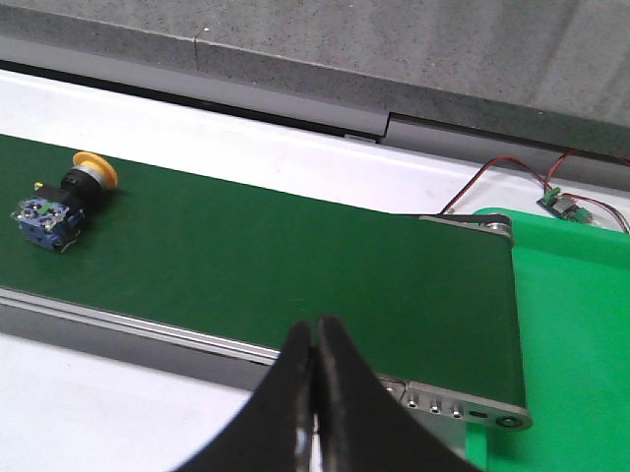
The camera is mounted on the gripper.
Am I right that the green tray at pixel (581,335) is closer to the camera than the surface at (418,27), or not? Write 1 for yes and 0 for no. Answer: 1
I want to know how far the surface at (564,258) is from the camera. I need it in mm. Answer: around 464 millimetres
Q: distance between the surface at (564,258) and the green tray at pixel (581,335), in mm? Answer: around 87 millimetres
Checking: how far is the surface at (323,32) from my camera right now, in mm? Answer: around 561 millimetres
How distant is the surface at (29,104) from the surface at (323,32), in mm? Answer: around 359 millimetres
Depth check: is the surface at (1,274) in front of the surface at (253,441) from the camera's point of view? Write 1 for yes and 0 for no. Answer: 0
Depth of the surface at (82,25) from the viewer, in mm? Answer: around 537 millimetres
